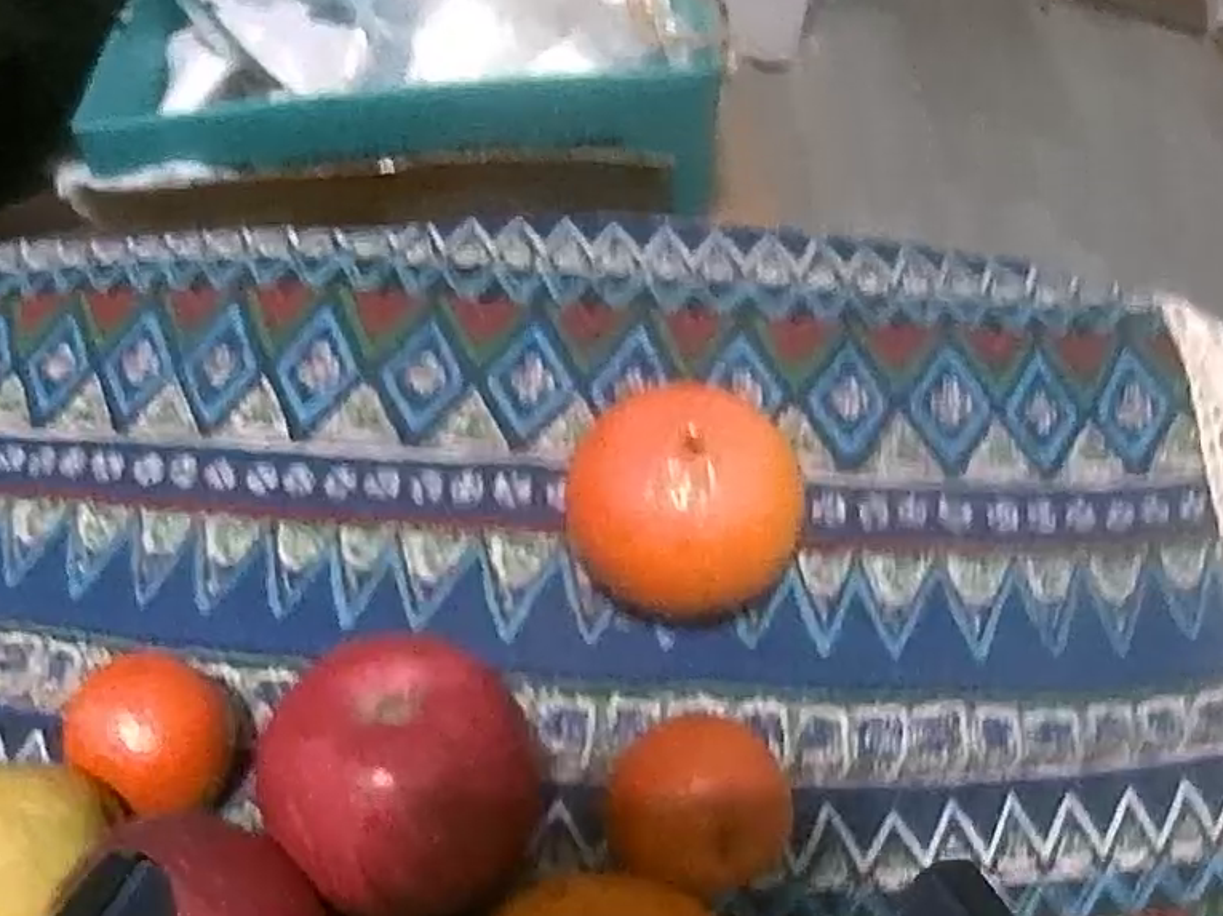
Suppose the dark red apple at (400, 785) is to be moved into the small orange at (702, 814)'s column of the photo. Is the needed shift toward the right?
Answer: Yes.
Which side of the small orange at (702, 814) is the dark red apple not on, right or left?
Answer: Right.
